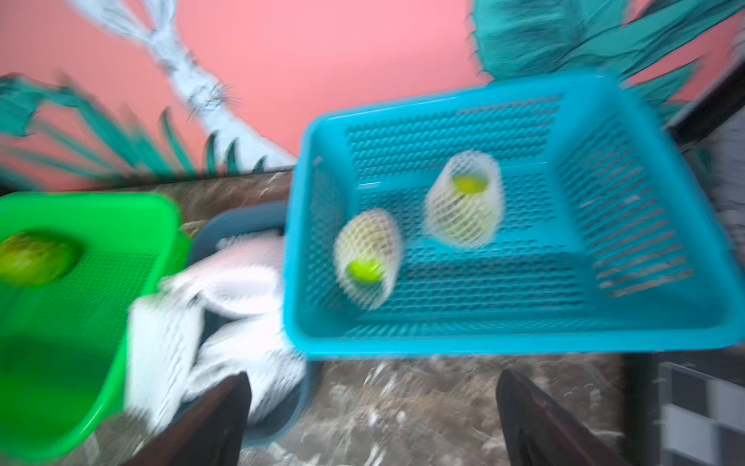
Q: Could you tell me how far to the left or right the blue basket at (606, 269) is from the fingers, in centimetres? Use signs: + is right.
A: 25.8
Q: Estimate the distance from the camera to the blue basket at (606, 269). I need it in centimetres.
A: 28.5
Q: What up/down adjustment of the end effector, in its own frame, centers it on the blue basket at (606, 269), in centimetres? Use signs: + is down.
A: 6.6
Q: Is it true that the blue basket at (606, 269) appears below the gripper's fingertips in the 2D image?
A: no
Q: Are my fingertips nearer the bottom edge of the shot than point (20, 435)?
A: no
